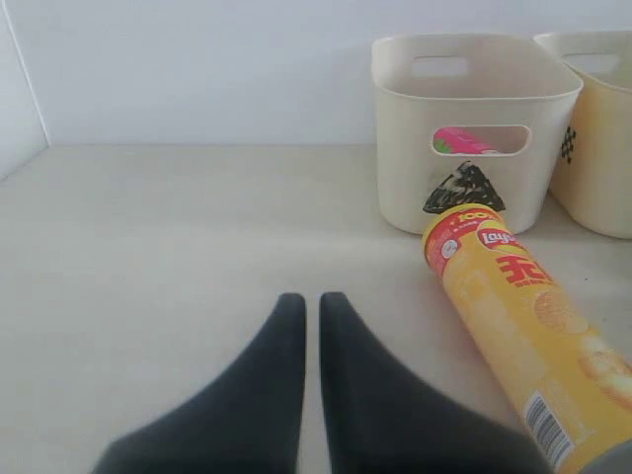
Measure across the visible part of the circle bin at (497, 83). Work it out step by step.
Real size ≈ 15.4 cm
Edges: (377, 135), (564, 131)
Apparent size = √((564 - 377)² + (135 - 131)²) = 187 px
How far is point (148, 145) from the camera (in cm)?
70.8
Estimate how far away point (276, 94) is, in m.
0.65
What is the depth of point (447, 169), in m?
0.42
